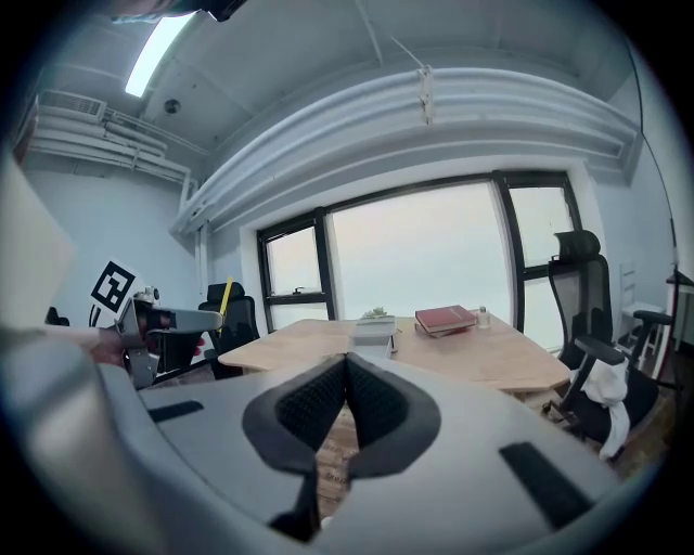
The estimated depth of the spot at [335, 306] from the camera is 1.52 meters.
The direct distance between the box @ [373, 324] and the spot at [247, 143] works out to 2.23 meters.
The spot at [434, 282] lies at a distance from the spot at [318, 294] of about 1.07 meters.
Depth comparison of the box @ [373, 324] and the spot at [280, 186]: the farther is the spot at [280, 186].
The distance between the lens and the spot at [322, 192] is 1.23 meters.
